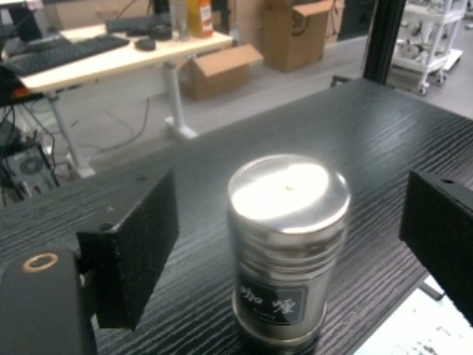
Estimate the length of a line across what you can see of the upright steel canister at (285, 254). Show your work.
Real size: about 3.5 cm
Endpoints: (234, 254), (339, 254)
Apparent size = 339 - 234 = 105 px
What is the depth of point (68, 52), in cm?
115.5
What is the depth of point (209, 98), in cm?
236.3
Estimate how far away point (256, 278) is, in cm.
10.8
